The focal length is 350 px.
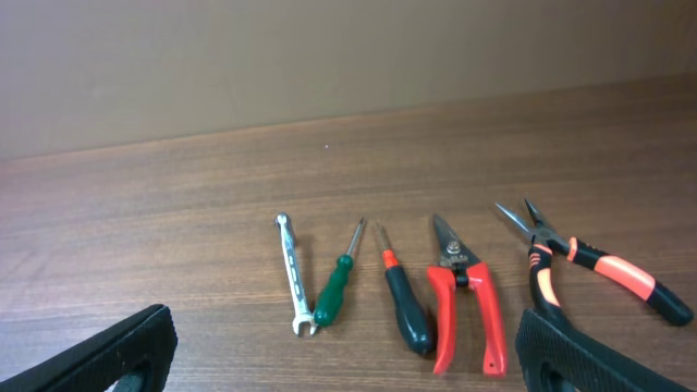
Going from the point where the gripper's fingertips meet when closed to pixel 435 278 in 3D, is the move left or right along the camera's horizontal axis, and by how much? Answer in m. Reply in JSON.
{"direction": "right", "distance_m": 0.073}

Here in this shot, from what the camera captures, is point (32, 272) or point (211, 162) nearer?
point (32, 272)

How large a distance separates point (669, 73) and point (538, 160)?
345mm

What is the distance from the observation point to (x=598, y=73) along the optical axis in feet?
1.84

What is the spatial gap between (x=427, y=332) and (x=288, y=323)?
0.11 meters

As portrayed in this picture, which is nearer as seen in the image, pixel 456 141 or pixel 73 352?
pixel 73 352

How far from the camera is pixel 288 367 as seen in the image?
10.23 inches

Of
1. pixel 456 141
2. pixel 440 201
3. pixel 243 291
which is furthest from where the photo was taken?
pixel 456 141

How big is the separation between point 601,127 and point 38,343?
0.67 metres

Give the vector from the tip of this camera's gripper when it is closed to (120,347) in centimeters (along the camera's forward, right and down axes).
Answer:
(-2.2, -4.7, -0.3)

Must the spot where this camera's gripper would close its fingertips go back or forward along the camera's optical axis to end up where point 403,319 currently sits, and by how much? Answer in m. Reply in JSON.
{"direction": "forward", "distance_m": 0.164}

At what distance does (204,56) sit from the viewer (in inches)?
22.03

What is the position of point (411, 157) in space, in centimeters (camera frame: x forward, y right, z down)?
(47.4, 8.8, -5.0)

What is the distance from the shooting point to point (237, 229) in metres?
0.40

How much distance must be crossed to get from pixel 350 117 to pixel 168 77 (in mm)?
309

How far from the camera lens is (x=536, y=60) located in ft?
1.80

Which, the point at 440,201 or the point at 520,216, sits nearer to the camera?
the point at 520,216

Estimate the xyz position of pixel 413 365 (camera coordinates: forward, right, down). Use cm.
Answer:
(24.8, 4.8, 12.1)

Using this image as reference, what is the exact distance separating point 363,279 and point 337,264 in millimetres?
28

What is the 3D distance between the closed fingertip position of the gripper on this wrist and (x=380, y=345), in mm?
188

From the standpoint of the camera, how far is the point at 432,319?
0.898ft

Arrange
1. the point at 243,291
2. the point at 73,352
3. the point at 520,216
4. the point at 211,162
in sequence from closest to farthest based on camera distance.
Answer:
the point at 73,352 < the point at 243,291 < the point at 520,216 < the point at 211,162

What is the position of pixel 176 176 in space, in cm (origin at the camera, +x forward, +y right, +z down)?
(52.4, -25.1, -2.6)

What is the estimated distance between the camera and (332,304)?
11.16 inches

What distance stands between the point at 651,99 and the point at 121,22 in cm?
79.7

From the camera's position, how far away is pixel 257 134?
604 millimetres

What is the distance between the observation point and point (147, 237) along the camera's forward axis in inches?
16.23
